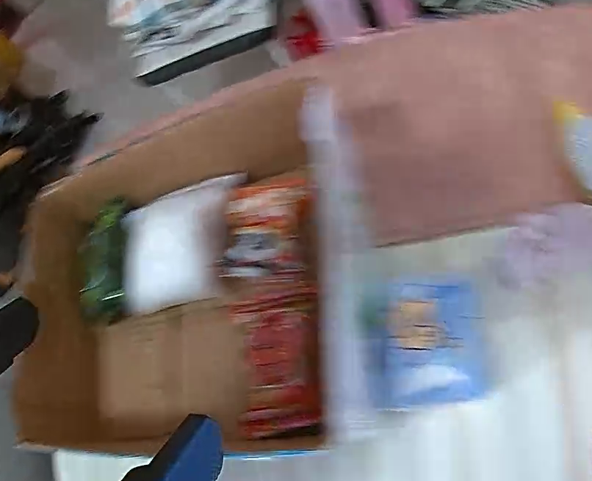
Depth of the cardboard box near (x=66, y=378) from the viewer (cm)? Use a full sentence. From the lens, the cardboard box near (x=66, y=378) is about 41.5 centimeters away.
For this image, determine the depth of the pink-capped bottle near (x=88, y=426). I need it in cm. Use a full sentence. The camera can't see the pink-capped bottle from here.
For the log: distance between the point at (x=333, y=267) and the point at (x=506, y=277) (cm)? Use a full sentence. The point at (x=333, y=267) and the point at (x=506, y=277) are 14.7 centimeters apart.
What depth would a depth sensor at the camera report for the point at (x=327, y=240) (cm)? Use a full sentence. The depth at the point at (x=327, y=240) is 26.1 centimeters.
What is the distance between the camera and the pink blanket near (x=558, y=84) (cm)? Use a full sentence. The distance from the camera to the pink blanket near (x=558, y=84) comes out to 34.3 centimeters.
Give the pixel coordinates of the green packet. (x=103, y=261)
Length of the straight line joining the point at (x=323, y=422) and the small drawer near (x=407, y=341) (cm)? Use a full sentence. I can't find the small drawer in this picture.
